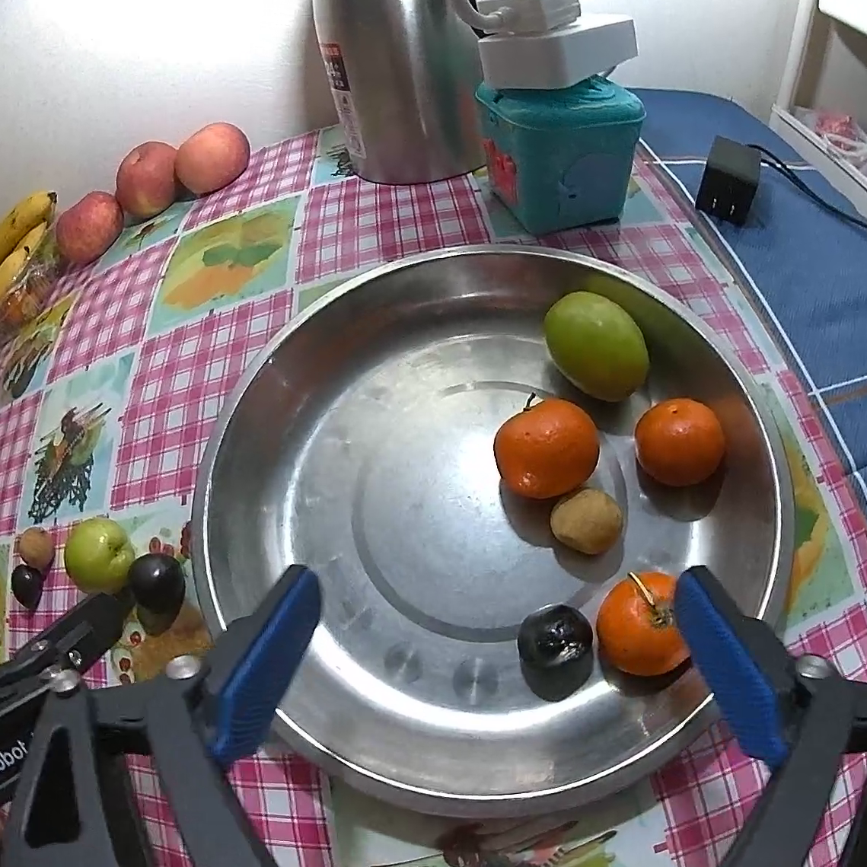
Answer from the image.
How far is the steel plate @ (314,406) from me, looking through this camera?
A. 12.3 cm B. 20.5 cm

B

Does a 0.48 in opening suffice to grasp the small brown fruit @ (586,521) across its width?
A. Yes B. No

B

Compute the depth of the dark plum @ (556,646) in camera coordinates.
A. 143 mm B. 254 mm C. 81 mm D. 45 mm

A

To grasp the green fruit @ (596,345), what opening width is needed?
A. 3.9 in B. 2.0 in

B

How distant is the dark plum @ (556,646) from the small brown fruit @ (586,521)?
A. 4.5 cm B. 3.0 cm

A

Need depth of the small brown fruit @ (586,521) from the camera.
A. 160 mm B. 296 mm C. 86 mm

A

